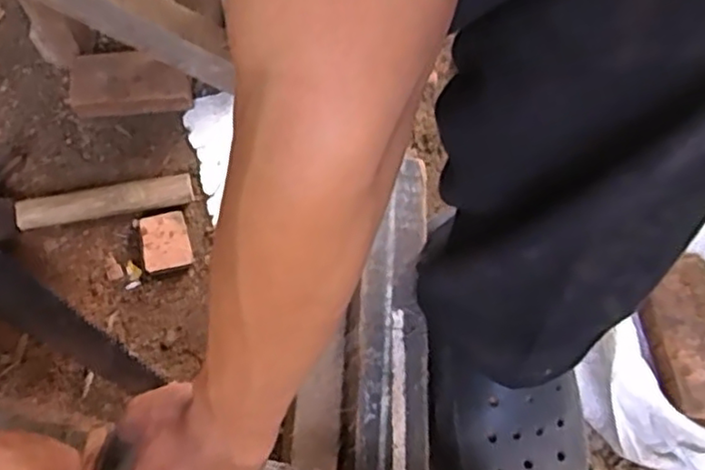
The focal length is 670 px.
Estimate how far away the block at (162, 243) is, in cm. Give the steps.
Edge pixels: (159, 214), (171, 274)
Actual span ≈ 5.9 cm
Span in the image = sqrt((171 - 159)^2 + (274 - 214)^2) = 61 px
Depth = focal length * actual span / span in the image = 670 * 5.9 / 61 = 64.8 cm
